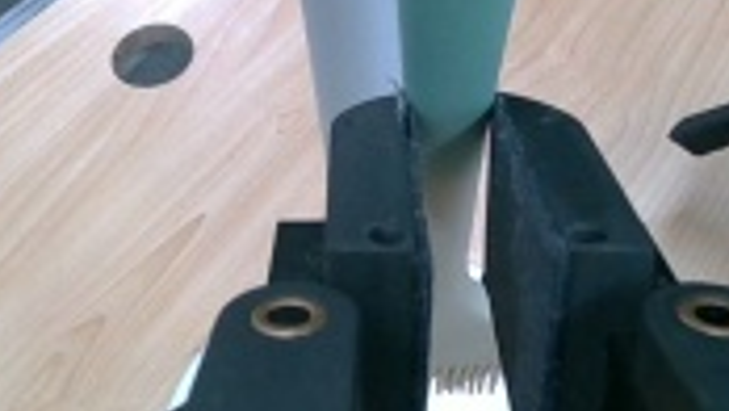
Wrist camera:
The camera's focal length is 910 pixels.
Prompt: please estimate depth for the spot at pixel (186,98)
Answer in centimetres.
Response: Its depth is about 51.9 cm.

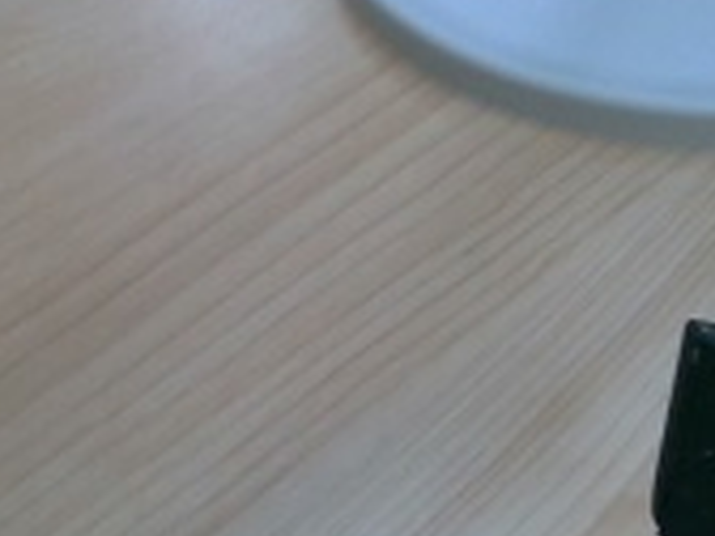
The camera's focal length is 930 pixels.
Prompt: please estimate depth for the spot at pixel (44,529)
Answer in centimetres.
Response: Its depth is about 18.4 cm.

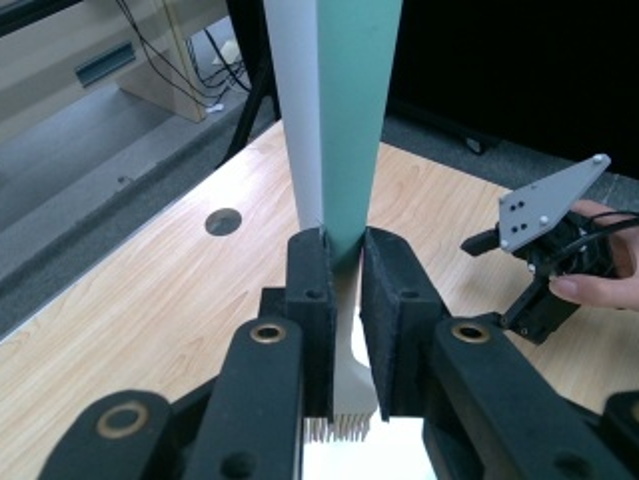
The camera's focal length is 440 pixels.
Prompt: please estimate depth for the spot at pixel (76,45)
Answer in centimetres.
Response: Its depth is about 126.2 cm.

